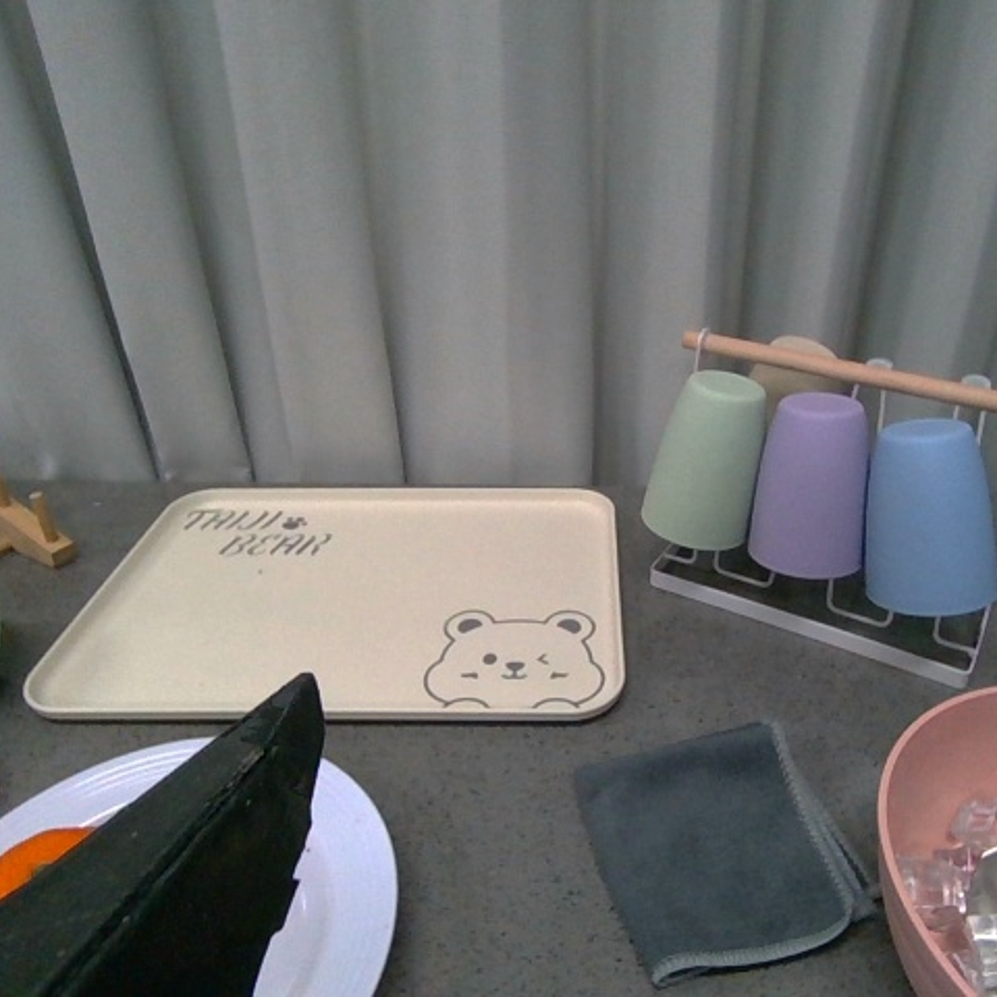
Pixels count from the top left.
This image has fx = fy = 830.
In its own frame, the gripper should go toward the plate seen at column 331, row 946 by 117 mm to the left and 275 mm down.
